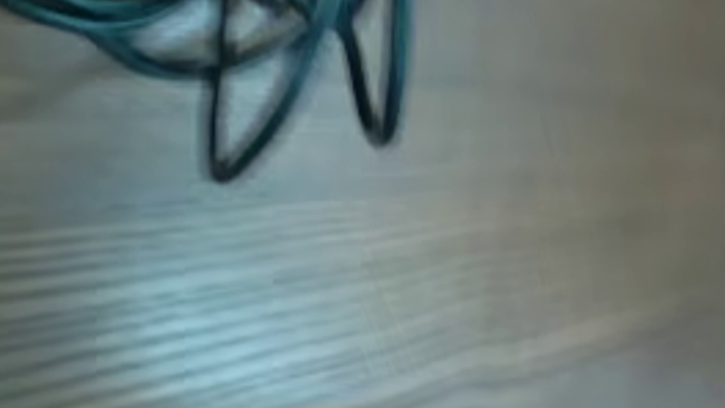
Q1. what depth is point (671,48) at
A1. About 0.531 m.

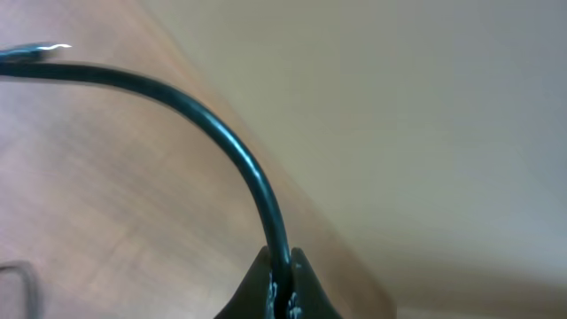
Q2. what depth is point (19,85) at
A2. About 0.332 m.

